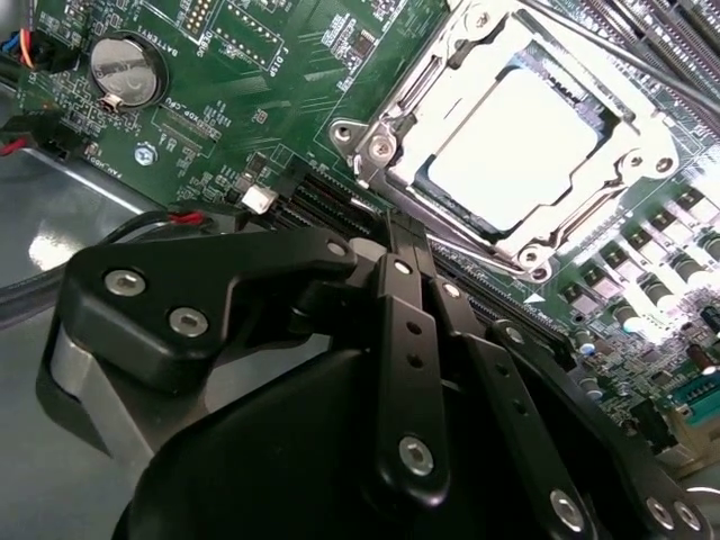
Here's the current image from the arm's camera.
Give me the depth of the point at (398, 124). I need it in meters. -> 0.141 m.
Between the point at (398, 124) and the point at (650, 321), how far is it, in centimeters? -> 13.8 cm.
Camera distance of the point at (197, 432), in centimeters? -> 6.4 cm.
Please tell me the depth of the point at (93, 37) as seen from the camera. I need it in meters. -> 0.135 m.
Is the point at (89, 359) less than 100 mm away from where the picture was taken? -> Yes.
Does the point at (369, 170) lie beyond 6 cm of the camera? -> Yes.
